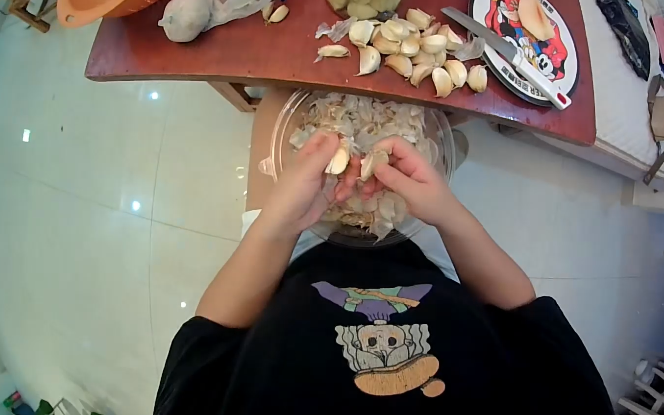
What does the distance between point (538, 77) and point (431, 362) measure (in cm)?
34.5

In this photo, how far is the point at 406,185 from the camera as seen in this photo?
304 millimetres

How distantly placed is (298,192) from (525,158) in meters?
1.005

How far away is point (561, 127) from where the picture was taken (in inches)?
12.36

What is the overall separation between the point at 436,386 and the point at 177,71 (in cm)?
40.8

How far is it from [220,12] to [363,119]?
0.241 m

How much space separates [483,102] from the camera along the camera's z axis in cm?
31.3

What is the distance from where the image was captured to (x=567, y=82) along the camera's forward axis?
0.294 meters

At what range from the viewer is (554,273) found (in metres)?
1.124

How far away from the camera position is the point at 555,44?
295 mm

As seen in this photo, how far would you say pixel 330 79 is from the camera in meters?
0.307

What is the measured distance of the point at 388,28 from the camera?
0.273m

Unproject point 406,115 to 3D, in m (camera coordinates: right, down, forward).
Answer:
(0.099, -0.122, 0.378)

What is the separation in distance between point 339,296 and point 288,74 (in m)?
0.238

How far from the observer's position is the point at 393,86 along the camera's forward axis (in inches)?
12.14

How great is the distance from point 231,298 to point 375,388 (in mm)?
199

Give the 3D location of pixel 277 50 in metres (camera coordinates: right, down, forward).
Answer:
(-0.064, -0.174, 0.301)

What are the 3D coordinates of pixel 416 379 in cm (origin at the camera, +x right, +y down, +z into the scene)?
(6.0, 13.1, 19.4)
